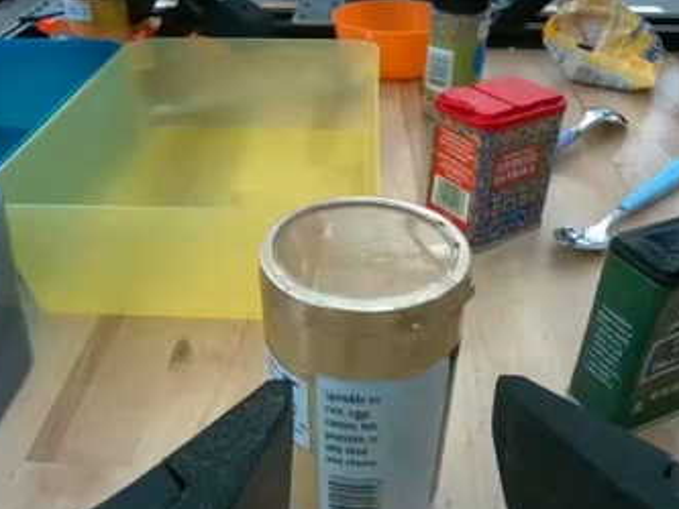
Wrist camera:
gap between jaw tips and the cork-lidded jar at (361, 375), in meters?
0.065 m

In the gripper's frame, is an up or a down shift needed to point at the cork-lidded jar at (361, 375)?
down

